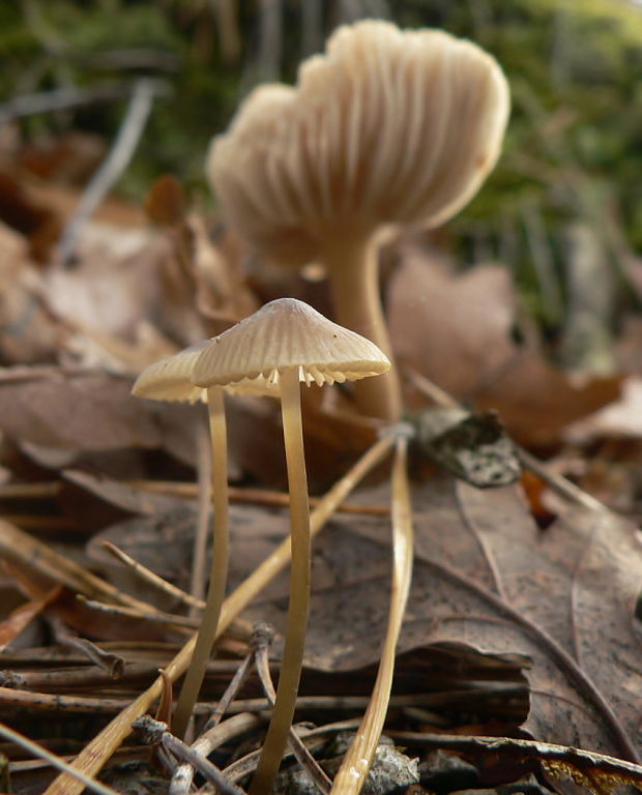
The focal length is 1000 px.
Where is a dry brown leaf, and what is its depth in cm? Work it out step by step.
Pixel: (484, 349)
Edges: (392, 278), (575, 419)
Size in the image = √((575 − 392)² + (419 − 278)²) = 231 px
Actual size ≈ 2.9 cm
Depth = focal length × actual size / size in the image = 1000 × 2.9 / 231 = 12.6 cm
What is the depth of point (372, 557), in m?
0.088
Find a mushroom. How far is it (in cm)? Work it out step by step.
Pixel: (361, 159)
Edges: (299, 265), (439, 32)
Size in the image = √((439 − 299)² + (265 − 32)²) = 272 px
Actual size ≈ 3.1 cm
Depth = focal length × actual size / size in the image = 1000 × 3.1 / 272 = 11.4 cm
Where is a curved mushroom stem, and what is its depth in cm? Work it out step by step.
Pixel: (215, 566)
Edges: (181, 737), (222, 389)
Size in the image = √((222 − 181)² + (737 − 389)²) = 350 px
Actual size ≈ 2.6 cm
Depth = focal length × actual size / size in the image = 1000 × 2.6 / 350 = 7.4 cm
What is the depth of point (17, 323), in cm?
13.0
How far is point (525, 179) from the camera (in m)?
0.167
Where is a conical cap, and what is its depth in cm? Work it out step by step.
Pixel: (287, 348)
Edges: (200, 354), (378, 348)
Size in the image = √((378 − 200)² + (354 − 348)²) = 178 px
Actual size ≈ 1.2 cm
Depth = focal length × actual size / size in the image = 1000 × 1.2 / 178 = 6.7 cm
